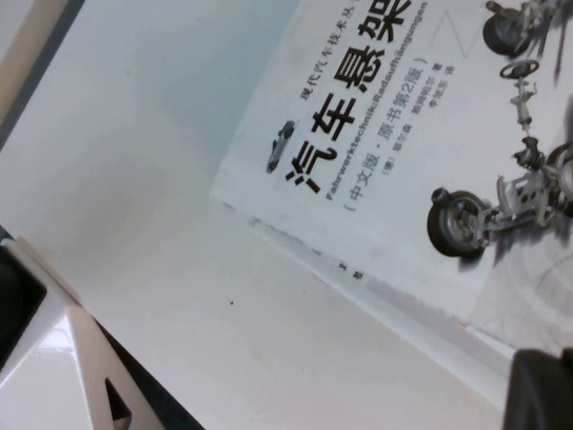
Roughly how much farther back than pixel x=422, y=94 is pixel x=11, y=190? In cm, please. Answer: 33.0 cm.
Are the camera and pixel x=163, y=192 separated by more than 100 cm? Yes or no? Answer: No.
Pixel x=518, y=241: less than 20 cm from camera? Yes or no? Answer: No.
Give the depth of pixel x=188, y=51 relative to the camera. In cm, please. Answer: 53.4 cm.
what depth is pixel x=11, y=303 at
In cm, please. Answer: 53.2 cm.
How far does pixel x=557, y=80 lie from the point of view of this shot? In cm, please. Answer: 25.8 cm.
